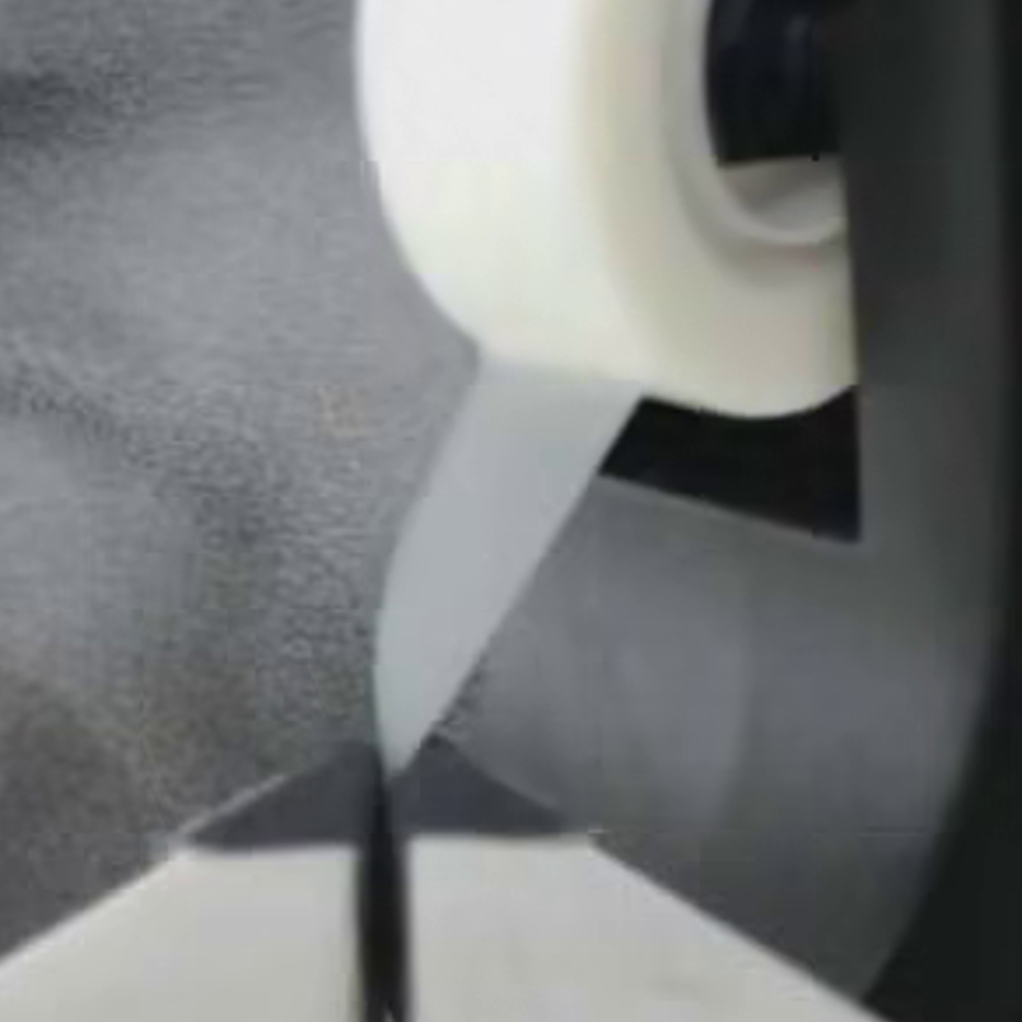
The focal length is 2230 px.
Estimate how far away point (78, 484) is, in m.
0.306
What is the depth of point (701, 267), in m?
0.153
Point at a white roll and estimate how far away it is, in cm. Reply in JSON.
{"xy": [568, 218], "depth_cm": 14.7}
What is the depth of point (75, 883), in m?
0.343
